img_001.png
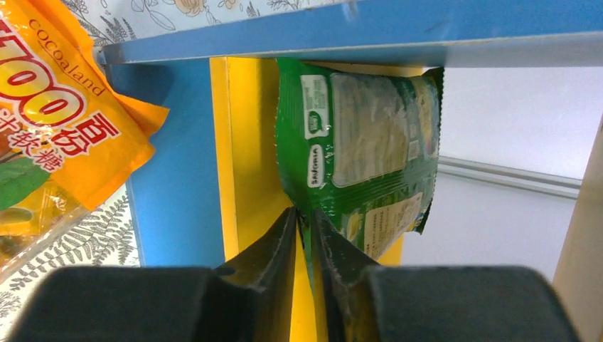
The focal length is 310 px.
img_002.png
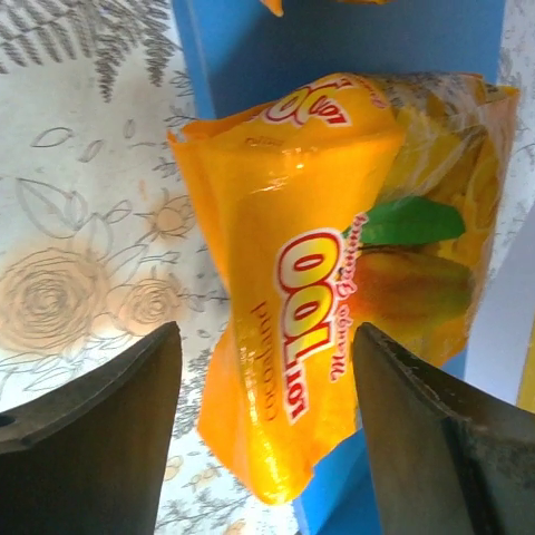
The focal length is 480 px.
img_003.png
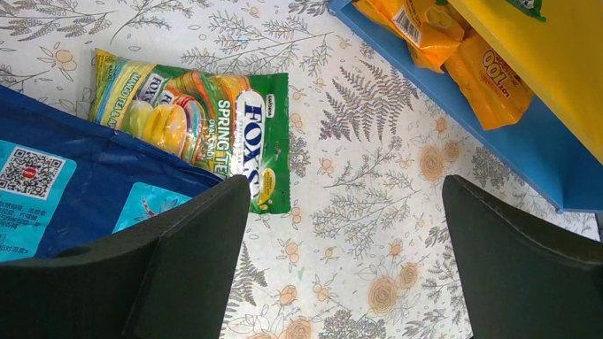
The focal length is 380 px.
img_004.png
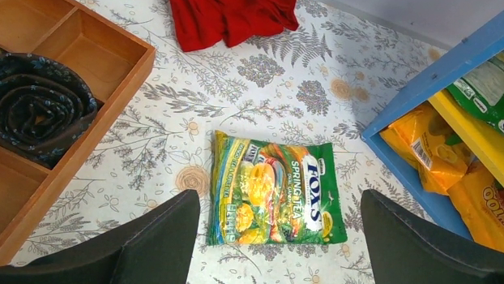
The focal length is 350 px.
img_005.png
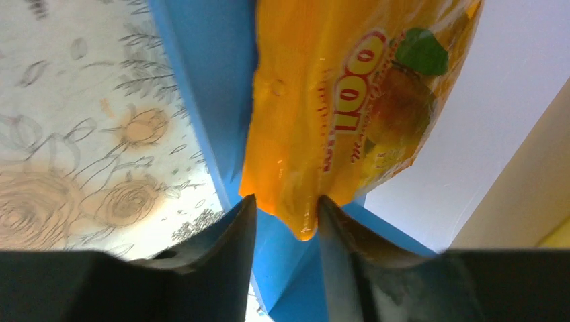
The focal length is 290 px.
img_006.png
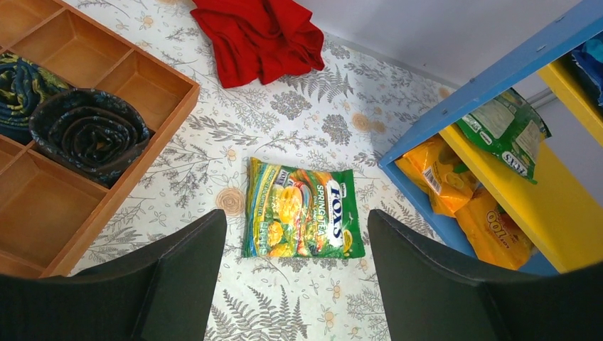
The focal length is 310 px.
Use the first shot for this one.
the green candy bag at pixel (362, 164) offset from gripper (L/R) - right by 3.3 cm
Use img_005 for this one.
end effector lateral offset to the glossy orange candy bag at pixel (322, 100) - right by 1.5 cm
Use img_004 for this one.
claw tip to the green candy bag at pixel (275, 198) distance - 26.7 cm
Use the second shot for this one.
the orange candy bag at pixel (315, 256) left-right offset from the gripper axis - right by 1.4 cm
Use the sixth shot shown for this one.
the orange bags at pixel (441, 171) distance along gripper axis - 24.4 cm
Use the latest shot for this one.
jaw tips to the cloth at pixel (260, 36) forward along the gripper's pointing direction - 39.6 cm
